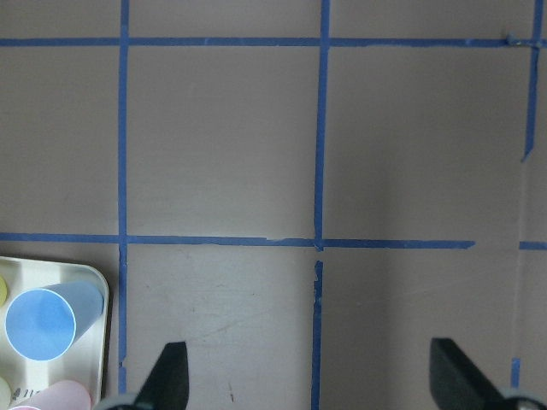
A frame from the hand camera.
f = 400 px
Query: How far does the point at x=7, y=35 lie from the point of view of this shot (millimetres)? A rough figure will do.
Result: Around 485 millimeters
Query: Report the depth value at the point at x=508, y=88. Answer in millimetres. A rough figure will do.
Result: Around 464 millimeters
Query: How far is the point at x=7, y=35 located from the point at x=15, y=380 (millimetres)? A rough figure will do.
Result: Around 434 millimeters
Query: The point at x=132, y=218 and the point at x=508, y=88: distance (millimetres)? A rough figure will do.
Result: Around 477 millimeters
Query: How far away from the viewer does the point at x=466, y=143 sit (millimetres)? A rough figure will do.
Result: Around 469 millimeters
